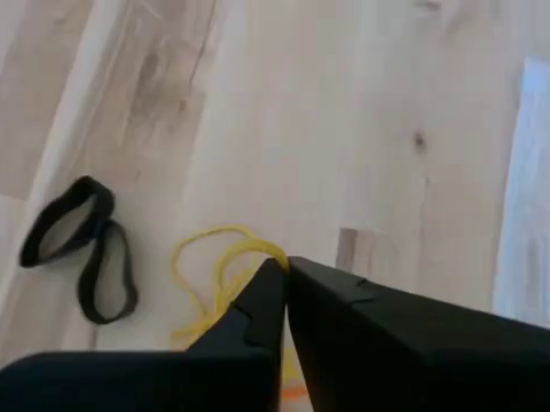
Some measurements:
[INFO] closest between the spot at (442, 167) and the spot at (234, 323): the spot at (234, 323)
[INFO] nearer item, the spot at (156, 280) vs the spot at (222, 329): the spot at (222, 329)
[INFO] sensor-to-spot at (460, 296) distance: 20.1 centimeters
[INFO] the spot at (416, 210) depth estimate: 21.1 centimeters
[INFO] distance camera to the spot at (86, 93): 21.7 centimeters
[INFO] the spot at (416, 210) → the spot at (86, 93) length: 20.6 centimeters
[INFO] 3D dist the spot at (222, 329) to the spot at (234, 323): 0.3 centimeters
